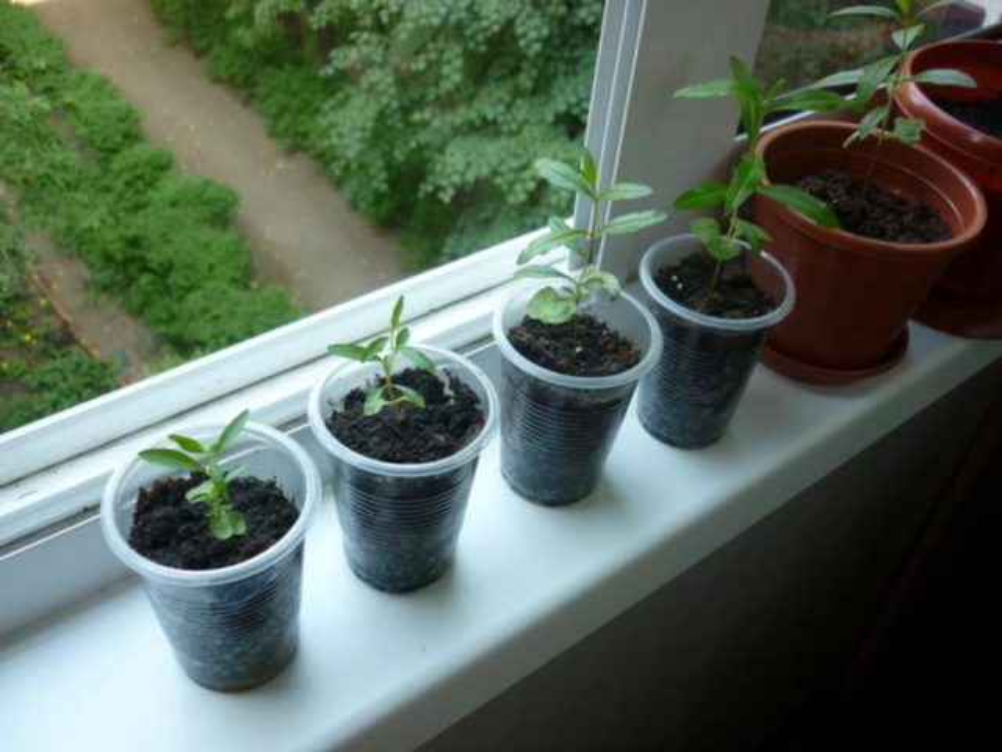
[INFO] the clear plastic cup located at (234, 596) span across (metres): 0.063
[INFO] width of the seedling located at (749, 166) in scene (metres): 0.095
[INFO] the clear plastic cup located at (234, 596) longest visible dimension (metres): 0.100
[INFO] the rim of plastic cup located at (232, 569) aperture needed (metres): 0.080
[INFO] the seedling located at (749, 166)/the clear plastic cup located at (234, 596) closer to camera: clear plastic cup
